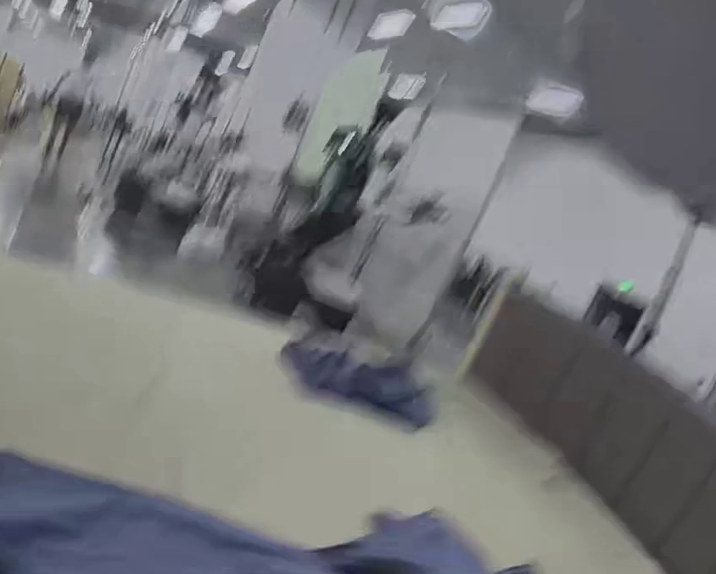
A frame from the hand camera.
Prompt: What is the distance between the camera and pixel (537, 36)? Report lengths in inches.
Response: 301.9 inches, roughly.

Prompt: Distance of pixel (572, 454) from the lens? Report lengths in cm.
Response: Its depth is about 118.0 centimeters.

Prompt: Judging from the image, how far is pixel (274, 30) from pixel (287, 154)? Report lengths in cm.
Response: Around 168.8 centimeters, point to point.

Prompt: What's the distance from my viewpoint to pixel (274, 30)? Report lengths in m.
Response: 5.834 meters or so.

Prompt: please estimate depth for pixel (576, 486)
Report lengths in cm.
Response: 107.0 centimeters, roughly.

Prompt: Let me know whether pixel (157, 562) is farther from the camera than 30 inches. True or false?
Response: false

